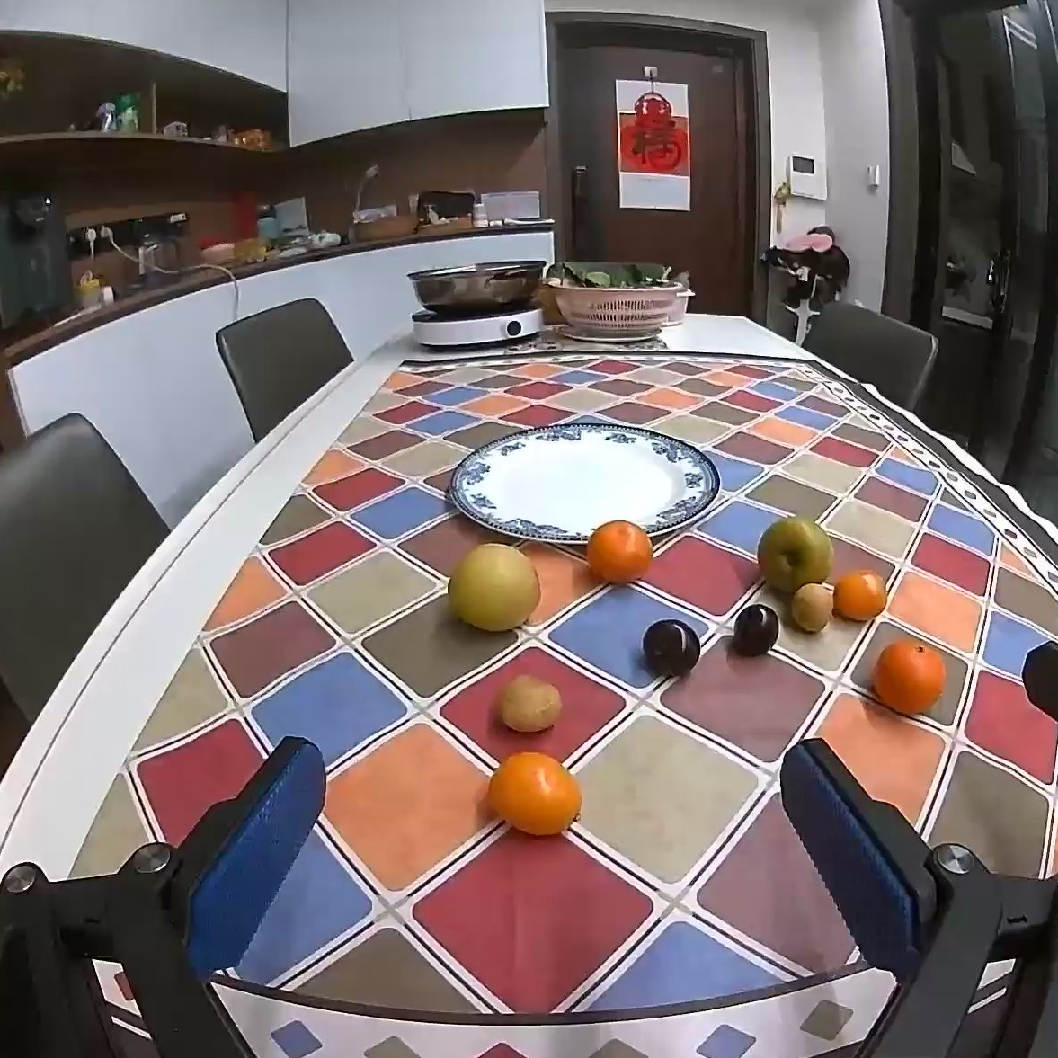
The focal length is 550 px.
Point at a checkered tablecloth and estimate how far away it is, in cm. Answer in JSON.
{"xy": [533, 920], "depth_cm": 17.9}
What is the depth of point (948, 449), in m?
0.544
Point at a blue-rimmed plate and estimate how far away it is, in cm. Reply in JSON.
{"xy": [686, 466], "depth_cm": 45.9}
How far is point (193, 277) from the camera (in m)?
1.044
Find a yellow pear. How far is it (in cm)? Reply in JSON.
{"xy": [494, 587], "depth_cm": 28.8}
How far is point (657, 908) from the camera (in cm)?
18.0
